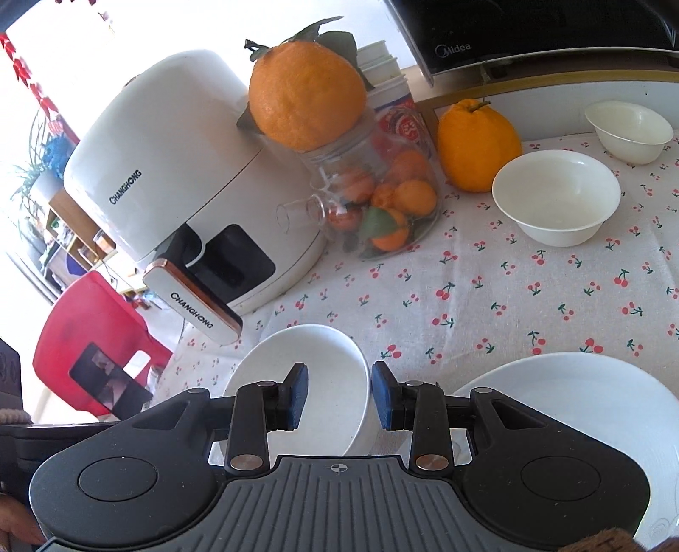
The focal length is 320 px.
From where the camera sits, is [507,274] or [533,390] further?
[507,274]

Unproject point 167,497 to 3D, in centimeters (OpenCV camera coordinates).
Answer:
(-3.1, 3.6, 4.1)

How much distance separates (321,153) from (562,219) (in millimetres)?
224

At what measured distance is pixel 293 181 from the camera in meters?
0.325

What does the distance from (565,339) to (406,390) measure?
153mm

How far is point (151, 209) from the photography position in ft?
0.855

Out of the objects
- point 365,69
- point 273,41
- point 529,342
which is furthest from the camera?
point 273,41

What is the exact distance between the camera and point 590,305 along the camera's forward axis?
0.175m

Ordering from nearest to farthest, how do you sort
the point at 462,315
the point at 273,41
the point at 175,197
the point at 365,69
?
the point at 462,315 → the point at 175,197 → the point at 365,69 → the point at 273,41

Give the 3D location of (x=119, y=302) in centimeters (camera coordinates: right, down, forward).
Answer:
(-36.5, 1.5, 43.1)

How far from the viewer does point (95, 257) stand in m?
1.178

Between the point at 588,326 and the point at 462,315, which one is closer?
the point at 588,326

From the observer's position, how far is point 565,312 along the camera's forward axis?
0.185 meters

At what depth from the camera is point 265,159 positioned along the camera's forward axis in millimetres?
294

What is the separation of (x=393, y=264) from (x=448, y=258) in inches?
2.10

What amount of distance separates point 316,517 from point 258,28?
0.800 meters

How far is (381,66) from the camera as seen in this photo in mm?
286

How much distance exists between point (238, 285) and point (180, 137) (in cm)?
17.1

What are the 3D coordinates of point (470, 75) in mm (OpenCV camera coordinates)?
(180, -303, 336)

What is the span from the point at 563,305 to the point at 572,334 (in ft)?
0.082

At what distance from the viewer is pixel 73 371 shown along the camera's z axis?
0.356 metres

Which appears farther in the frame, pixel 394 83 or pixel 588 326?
pixel 394 83

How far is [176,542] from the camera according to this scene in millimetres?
32
